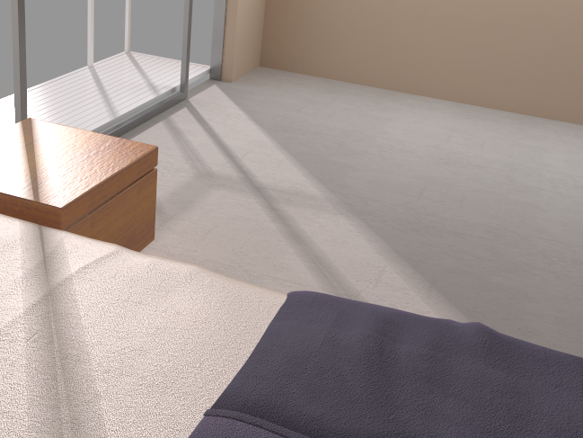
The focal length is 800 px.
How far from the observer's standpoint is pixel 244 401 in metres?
1.62

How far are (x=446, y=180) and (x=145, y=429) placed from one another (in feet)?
10.4

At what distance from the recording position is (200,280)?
2059mm

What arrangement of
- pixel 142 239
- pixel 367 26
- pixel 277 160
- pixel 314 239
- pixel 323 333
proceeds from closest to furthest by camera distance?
pixel 323 333
pixel 142 239
pixel 314 239
pixel 277 160
pixel 367 26

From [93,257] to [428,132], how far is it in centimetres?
345

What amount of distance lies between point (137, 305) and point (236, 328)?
25cm

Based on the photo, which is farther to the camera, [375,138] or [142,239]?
[375,138]

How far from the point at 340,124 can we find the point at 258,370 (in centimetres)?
357

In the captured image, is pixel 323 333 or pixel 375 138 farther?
pixel 375 138

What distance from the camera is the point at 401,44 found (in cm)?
586

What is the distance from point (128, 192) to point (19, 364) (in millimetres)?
1159

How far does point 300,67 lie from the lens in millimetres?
6169

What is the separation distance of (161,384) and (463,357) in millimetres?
674

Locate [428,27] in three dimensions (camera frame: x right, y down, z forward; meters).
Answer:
(0.99, -1.39, 5.74)

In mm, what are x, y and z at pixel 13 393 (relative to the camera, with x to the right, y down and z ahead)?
(-553, 346, 1584)

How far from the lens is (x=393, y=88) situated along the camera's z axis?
6.00 metres

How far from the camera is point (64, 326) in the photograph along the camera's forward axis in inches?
71.1

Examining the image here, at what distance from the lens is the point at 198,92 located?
5.48m

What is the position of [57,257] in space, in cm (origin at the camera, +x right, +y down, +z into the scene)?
(-61, 10, 208)

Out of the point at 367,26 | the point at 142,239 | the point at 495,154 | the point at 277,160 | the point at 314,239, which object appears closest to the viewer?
the point at 142,239

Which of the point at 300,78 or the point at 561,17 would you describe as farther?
the point at 300,78

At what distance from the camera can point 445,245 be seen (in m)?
3.69

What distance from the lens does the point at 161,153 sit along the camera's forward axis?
4.37 m
